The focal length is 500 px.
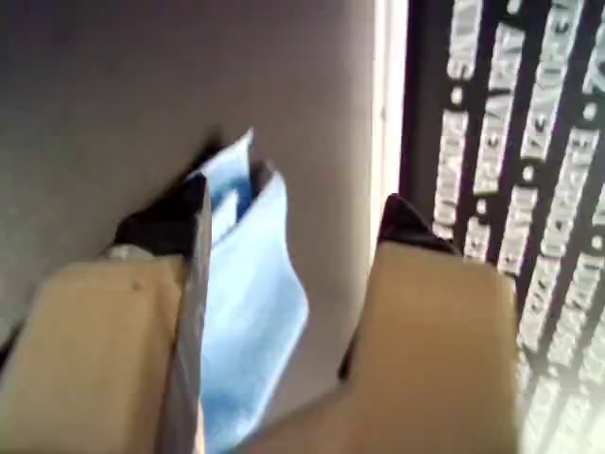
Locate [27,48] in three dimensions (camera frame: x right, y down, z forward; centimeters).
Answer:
(-7.6, -5.6, 14.8)

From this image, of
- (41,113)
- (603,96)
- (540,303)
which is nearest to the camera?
(41,113)

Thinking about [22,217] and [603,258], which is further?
[603,258]

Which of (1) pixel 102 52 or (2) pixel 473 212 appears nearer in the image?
(1) pixel 102 52

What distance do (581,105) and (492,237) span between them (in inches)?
7.80

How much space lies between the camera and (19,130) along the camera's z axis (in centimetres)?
15.1

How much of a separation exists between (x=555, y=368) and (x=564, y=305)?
12.2cm

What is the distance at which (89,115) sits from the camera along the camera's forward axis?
0.574 feet

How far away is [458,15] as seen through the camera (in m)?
0.482

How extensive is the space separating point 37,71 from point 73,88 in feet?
0.048

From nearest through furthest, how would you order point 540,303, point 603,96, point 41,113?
point 41,113, point 603,96, point 540,303

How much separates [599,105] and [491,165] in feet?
0.406

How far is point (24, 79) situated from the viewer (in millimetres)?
149

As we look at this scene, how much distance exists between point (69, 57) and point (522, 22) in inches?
17.53

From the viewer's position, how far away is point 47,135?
0.527 ft

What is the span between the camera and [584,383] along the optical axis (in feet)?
2.278

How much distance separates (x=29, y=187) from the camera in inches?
6.25

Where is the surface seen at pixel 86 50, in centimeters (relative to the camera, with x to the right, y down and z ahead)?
(-6.7, -6.2, 16.7)

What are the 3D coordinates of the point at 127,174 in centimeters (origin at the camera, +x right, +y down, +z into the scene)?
(-6.3, -2.4, 19.9)

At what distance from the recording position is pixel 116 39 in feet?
0.584

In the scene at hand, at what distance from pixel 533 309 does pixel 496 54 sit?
35.2 cm

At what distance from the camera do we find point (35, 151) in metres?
0.158
